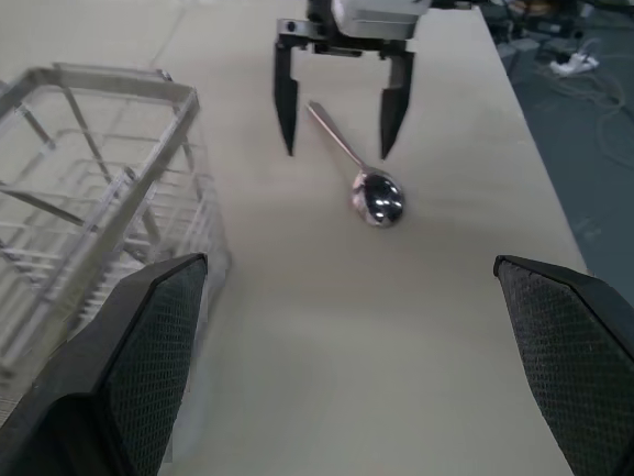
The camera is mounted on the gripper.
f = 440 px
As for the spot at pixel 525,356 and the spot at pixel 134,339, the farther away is the spot at pixel 525,356.
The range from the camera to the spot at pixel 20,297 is 27.6cm.
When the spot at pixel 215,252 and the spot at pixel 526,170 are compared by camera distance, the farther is the spot at pixel 526,170.
